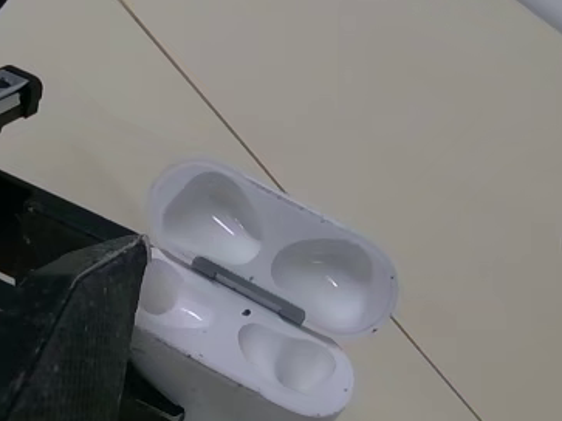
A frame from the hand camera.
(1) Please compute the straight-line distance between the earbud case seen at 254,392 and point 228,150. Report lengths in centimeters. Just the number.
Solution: 25.1
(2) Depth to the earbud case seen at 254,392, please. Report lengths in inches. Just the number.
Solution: 3.9
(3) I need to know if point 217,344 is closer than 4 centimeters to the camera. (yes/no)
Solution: no
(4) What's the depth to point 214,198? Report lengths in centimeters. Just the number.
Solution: 12.8
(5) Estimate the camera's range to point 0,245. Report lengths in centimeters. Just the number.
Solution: 14.3
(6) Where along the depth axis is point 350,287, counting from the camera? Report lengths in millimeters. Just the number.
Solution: 126
